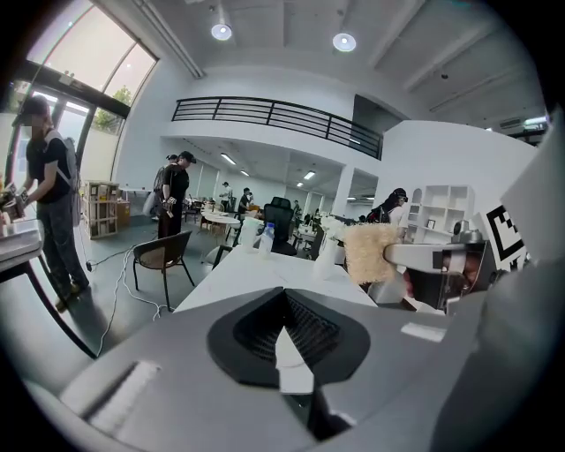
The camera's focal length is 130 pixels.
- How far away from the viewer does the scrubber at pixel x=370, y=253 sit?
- 0.16 m
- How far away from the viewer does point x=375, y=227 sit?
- 0.17 m
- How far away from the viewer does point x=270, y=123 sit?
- 3.21 m
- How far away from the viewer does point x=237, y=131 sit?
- 3.16 m
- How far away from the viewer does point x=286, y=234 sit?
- 2.34 m
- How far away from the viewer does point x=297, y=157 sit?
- 3.90 m
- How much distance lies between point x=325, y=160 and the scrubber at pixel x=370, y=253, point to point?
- 3.88 m
